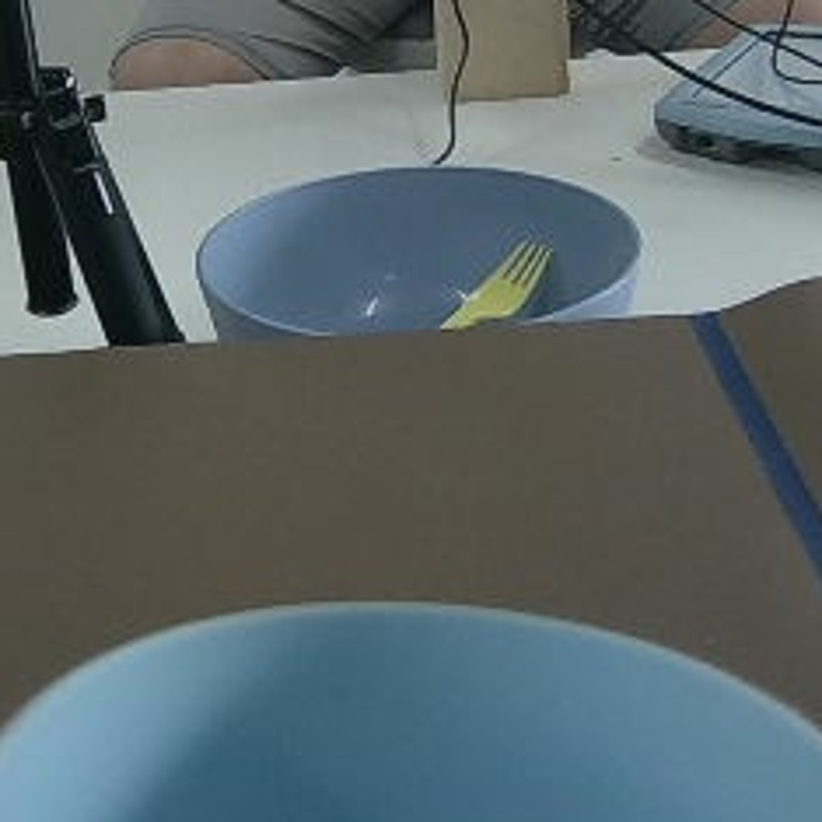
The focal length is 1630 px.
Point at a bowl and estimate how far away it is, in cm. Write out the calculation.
Location: (355, 253)
Endpoints: (196, 262), (639, 234)
Size in the image = sqrt((639 - 196)**2 + (262 - 234)**2) = 444 px
Actual size ~ 19.7 cm
Depth = focal length * actual size / size in the image = 1630 * 19.7 / 444 = 72.3 cm
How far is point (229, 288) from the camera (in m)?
0.726
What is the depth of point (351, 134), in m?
1.154
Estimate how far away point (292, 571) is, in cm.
48.2
